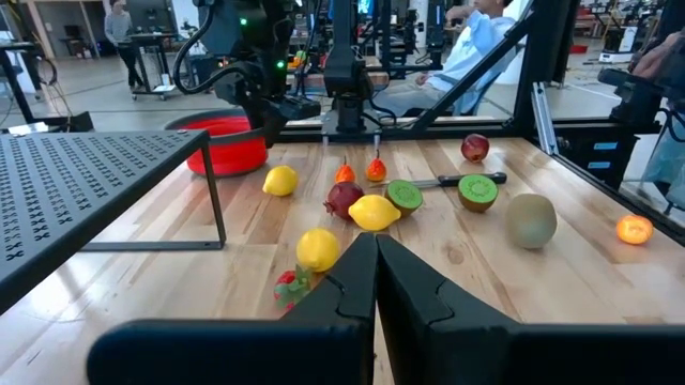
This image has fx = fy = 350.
Question: Give me the depth of the point at column 348, row 274.
Options: 77 mm | 22 mm | 12 mm | 41 mm
Answer: 77 mm

Question: Compute the depth of the point at column 208, row 165 in camera coordinates.
Options: 171 mm | 366 mm
Answer: 366 mm

Question: Which is nearer in depth, the point at column 180, row 174 or the point at column 640, row 191?
Options: the point at column 640, row 191 | the point at column 180, row 174
Answer: the point at column 180, row 174

Question: If you stretched a string from the point at column 640, row 191 straight to the point at column 596, row 292, how long would it be?
Options: 1128 mm | 2297 mm
Answer: 2297 mm

Question: quick check: the point at column 181, row 168 or the point at column 249, row 63 closer to cam?
Options: the point at column 249, row 63 | the point at column 181, row 168
Answer: the point at column 249, row 63

Question: I'd like the distance from the camera to the point at column 596, row 292.
Options: 539 mm | 189 mm | 319 mm
Answer: 319 mm

